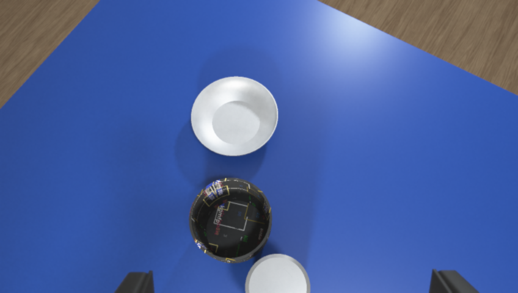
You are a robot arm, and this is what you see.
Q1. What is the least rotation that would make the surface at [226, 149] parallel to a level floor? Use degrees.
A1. 37

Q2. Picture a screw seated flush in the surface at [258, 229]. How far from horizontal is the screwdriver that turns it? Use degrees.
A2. 90

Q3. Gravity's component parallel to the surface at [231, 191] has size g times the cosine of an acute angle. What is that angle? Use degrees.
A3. 5

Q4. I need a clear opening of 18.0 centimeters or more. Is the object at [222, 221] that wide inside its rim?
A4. no

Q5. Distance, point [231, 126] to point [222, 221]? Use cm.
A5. 13.8

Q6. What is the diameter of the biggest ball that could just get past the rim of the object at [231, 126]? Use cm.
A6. 12.0

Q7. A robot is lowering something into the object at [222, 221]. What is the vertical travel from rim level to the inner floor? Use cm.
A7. 8.0

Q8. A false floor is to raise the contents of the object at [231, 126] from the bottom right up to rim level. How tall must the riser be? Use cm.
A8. 2.5

